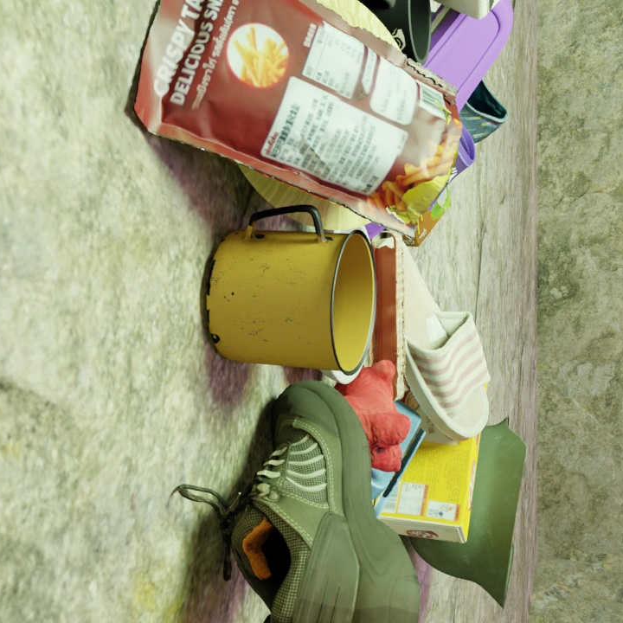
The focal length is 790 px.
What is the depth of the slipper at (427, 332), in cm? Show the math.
Edges: (387, 234), (456, 442)
Real size across the line of sight ≈ 25.2 cm
Size in the image = √((456 - 387)² + (442 - 234)²) = 219 px
Depth = focal length · real size / size in the image = 790 · 25.2 / 219 = 90.9 cm
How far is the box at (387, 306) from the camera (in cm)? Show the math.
Edges: (393, 234), (395, 398)
Real size across the line of sight ≈ 17.1 cm
Size in the image = √((395 - 393)² + (398 - 234)²) = 164 px
Depth = focal length · real size / size in the image = 790 · 17.1 / 164 = 82.4 cm
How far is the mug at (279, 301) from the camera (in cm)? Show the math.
Edges: (203, 293), (375, 293)
Real size across the line of sight ≈ 12.1 cm
Size in the image = 375 - 203 = 172 px
Depth = focal length · real size / size in the image = 790 · 12.1 / 172 = 55.6 cm
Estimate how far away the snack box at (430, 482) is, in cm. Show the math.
Edges: (429, 441), (429, 539)
Real size across the line of sight ≈ 12.3 cm
Size in the image = 539 - 441 = 98 px
Depth = focal length · real size / size in the image = 790 · 12.3 / 98 = 99.2 cm
